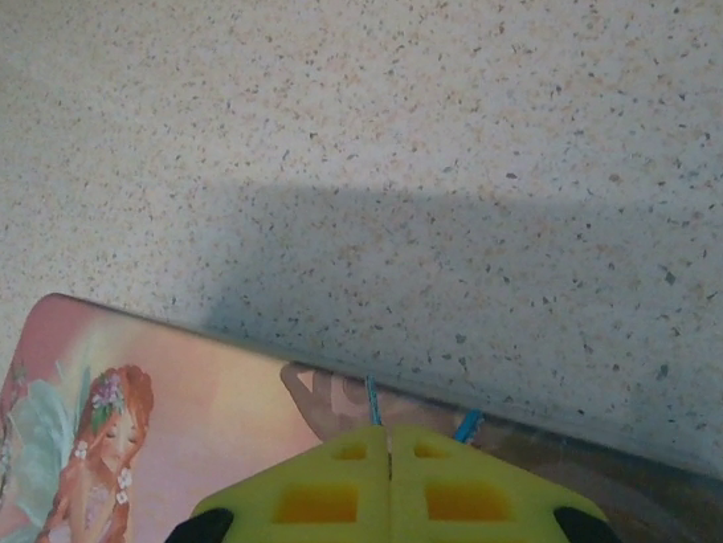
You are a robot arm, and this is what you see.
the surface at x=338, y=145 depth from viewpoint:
26.1 cm
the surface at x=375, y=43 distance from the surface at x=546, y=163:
11.7 cm
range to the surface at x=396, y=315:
22.3 cm
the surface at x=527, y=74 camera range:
21.7 cm
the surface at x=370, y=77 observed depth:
26.1 cm
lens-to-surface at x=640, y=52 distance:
19.5 cm
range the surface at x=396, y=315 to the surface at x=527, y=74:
11.8 cm
